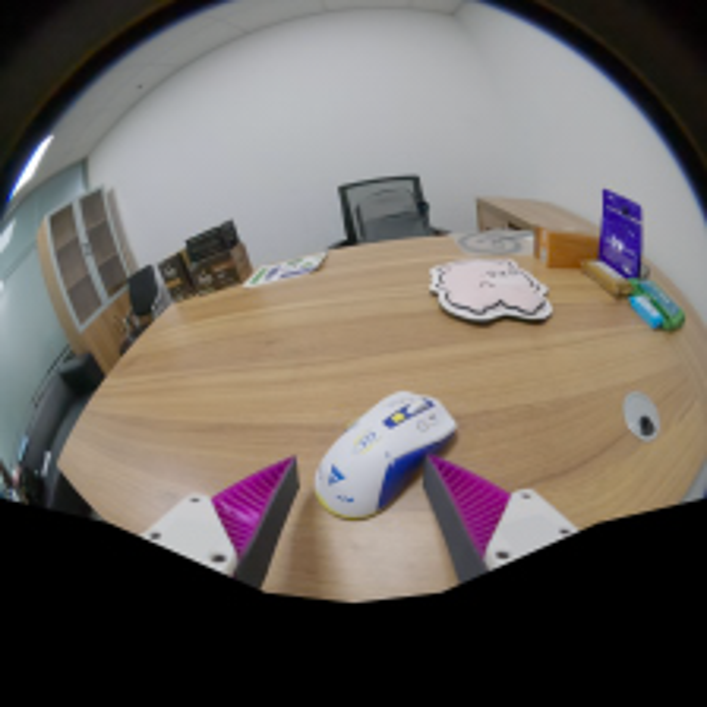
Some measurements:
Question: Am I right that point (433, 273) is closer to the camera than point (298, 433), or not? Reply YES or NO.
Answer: NO.

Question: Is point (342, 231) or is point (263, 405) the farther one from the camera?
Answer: Point (342, 231).

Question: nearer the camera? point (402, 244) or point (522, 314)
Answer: Point (522, 314).

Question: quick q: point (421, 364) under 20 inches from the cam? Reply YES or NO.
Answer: YES.

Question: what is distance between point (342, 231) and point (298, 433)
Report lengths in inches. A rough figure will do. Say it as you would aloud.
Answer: Sixty-nine inches.

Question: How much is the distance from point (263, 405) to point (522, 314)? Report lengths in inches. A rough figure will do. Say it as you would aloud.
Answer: Thirteen inches.

